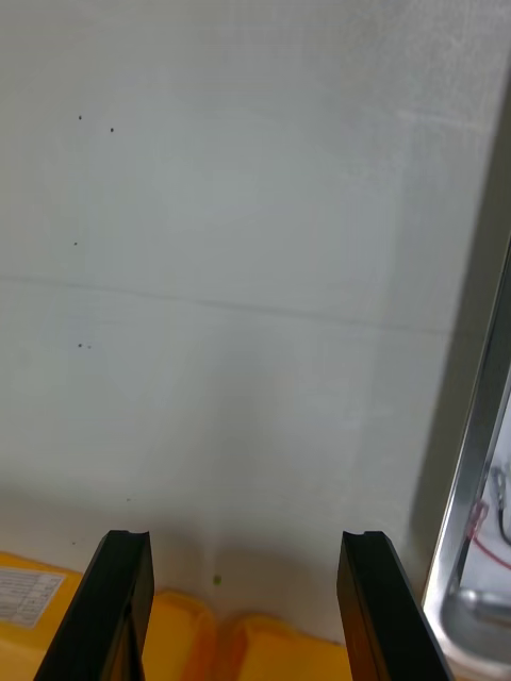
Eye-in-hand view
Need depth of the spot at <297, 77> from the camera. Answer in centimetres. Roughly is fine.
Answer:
Roughly 19 centimetres.
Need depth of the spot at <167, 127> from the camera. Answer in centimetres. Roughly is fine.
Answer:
Roughly 21 centimetres.
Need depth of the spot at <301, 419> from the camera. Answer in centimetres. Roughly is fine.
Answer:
Roughly 23 centimetres.
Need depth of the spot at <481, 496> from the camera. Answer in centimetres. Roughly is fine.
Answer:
Roughly 23 centimetres.
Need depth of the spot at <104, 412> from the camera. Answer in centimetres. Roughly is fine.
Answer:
Roughly 26 centimetres.
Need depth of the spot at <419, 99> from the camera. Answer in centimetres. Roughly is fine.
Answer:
Roughly 18 centimetres.
